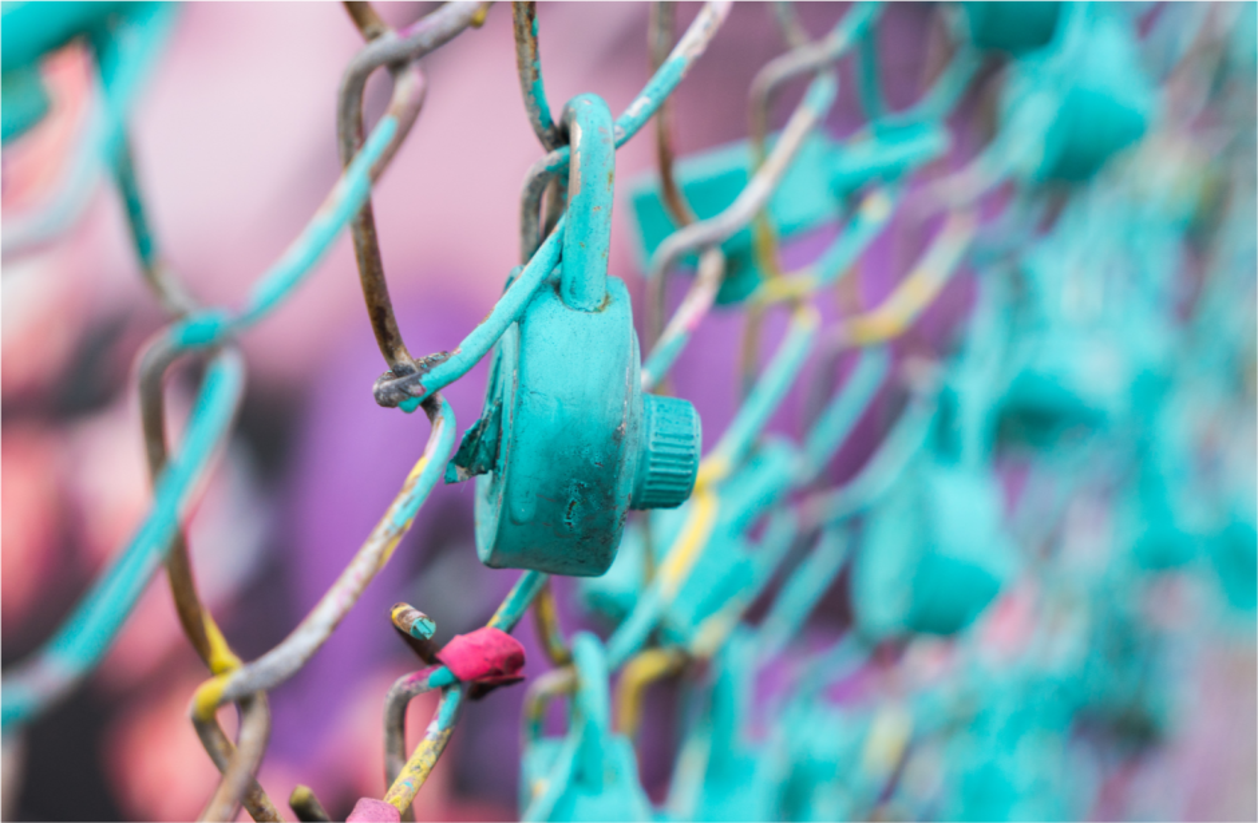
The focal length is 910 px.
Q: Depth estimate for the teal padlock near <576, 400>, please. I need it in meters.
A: 0.150
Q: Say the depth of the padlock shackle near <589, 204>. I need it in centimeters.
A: 14.9
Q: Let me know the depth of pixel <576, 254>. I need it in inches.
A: 5.9
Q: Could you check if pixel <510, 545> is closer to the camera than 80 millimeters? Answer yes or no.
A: no
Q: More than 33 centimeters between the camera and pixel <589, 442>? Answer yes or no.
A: no
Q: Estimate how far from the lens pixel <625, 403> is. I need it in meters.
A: 0.154
